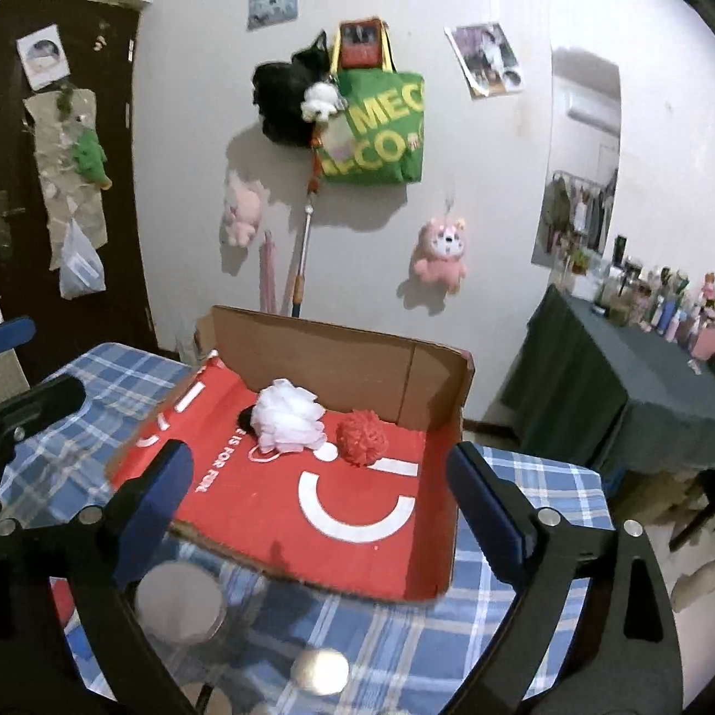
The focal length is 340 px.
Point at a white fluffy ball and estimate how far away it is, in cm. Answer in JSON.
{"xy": [287, 416], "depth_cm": 39.6}
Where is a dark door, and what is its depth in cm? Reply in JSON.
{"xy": [120, 247], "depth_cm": 139.9}
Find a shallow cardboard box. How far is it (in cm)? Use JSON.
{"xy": [436, 380], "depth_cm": 41.0}
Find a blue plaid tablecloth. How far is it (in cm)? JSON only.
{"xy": [403, 633], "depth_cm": 22.2}
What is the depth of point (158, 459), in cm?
9.3
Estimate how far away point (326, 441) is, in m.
0.438
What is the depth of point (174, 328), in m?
1.736
